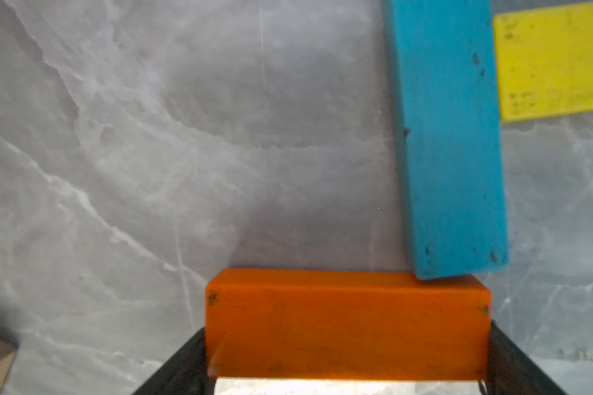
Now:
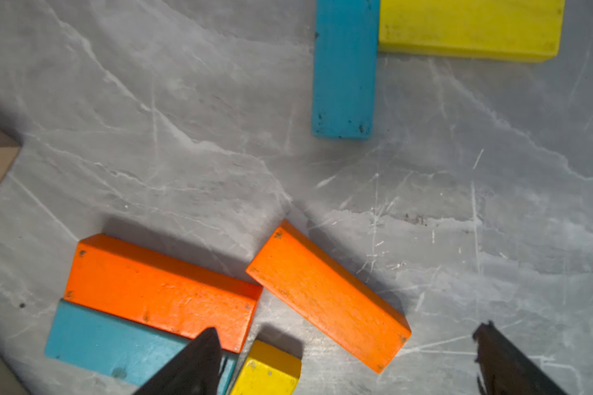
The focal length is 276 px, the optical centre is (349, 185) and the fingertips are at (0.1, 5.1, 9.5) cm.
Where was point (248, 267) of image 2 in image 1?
out of view
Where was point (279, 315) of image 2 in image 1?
out of view
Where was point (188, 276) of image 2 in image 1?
out of view
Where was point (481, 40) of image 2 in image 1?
out of view
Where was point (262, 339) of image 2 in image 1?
out of view
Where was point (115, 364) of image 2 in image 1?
out of view
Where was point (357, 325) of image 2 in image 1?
out of view
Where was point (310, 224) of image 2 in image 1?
[420, 387]
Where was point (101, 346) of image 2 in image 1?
out of view
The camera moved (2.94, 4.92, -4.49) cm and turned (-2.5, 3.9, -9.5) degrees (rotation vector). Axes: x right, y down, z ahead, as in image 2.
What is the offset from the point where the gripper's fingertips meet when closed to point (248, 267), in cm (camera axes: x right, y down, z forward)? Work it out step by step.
In image 1: out of view, so can't triangulate
Depth ≈ 14.1 cm
Right of the camera ≈ -5.2 cm
Down from the camera ≈ 3.9 cm
Offset = (right, down, depth) − fingertips = (-5.2, 3.9, 14.1) − (0.1, 5.1, 9.5) = (-5.3, -1.2, 4.6) cm
Would the fingertips close on that exact spot? no
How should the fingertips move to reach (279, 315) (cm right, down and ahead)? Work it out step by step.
In image 1: out of view, so can't triangulate
Depth ≈ 16.0 cm
Right of the camera ≈ -4.1 cm
Down from the camera ≈ 7.0 cm
Offset = (right, down, depth) − fingertips = (-4.1, 7.0, 16.0) − (0.1, 5.1, 9.5) = (-4.2, 1.9, 6.5) cm
Would the fingertips close on that exact spot? no
